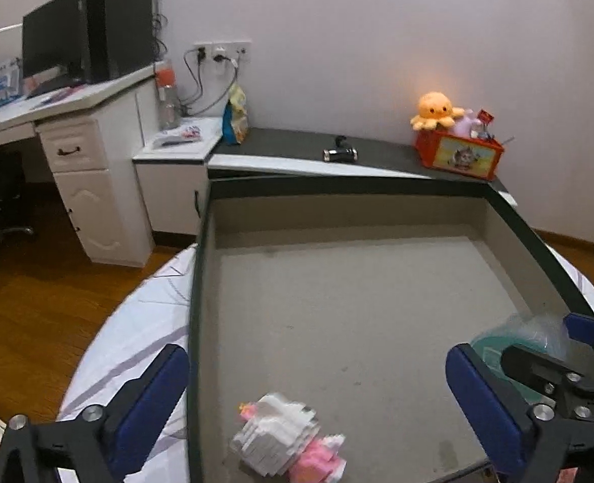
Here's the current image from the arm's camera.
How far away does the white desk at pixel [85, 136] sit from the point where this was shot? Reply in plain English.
From where the picture was taken, the white desk at pixel [85, 136] is about 78.8 cm away.
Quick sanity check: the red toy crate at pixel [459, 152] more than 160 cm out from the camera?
No.
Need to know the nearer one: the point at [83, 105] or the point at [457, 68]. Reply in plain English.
Comparing the point at [83, 105] with the point at [457, 68], the nearer to the camera is the point at [83, 105].
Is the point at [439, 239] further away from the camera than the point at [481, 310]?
Yes.
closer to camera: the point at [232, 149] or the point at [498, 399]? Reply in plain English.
Looking at the point at [232, 149] and the point at [498, 399], the camera sits closer to the point at [498, 399].
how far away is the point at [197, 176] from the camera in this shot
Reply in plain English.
Seen from the camera, the point at [197, 176] lies at a depth of 105.1 cm.
